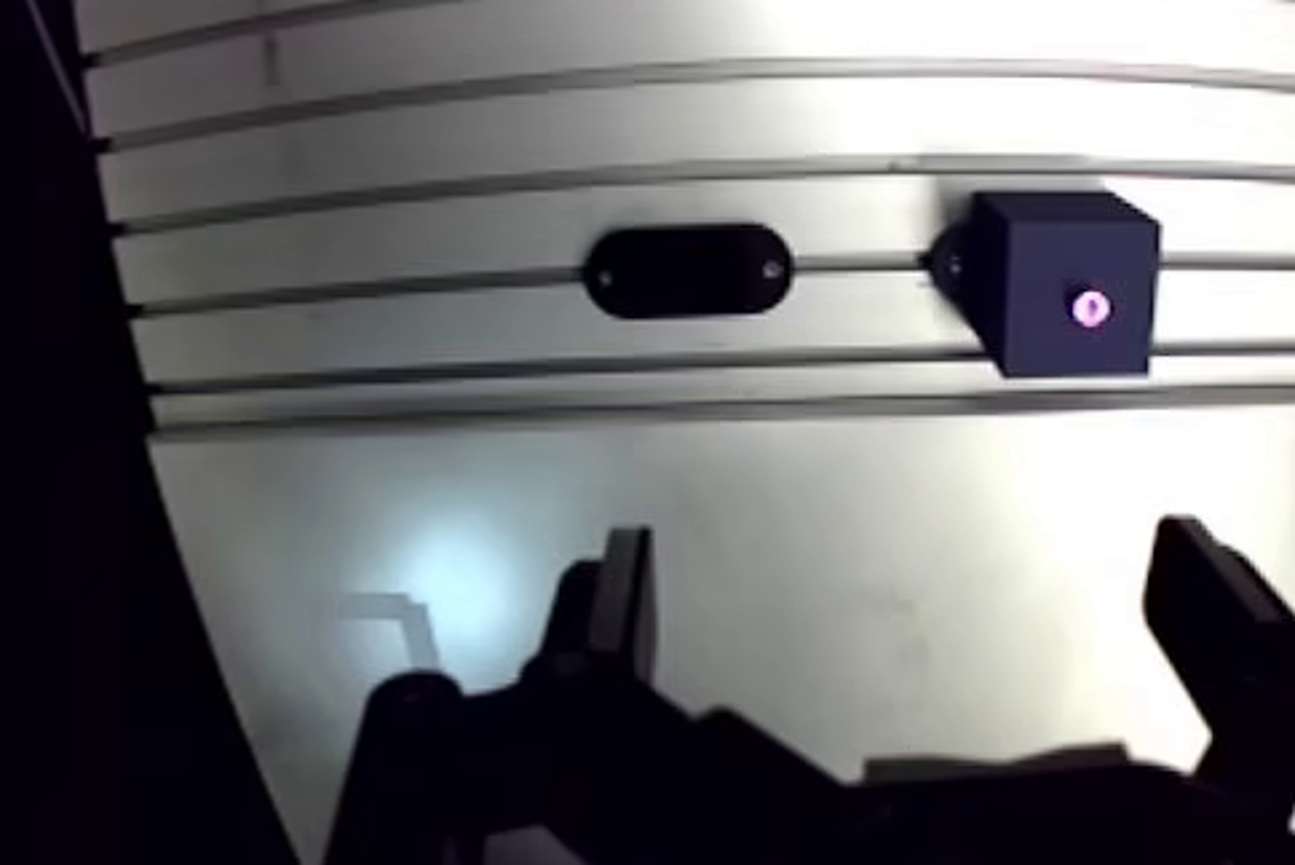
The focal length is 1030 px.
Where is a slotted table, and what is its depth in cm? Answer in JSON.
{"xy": [533, 153], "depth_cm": 49.3}
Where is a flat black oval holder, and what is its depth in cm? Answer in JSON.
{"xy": [691, 266], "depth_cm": 50.1}
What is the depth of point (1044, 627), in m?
0.59
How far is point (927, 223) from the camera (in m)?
0.50
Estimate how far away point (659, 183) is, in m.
0.50
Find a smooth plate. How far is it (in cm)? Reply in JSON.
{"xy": [804, 491], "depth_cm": 56.1}
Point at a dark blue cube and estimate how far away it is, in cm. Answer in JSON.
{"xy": [1068, 279], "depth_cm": 44.2}
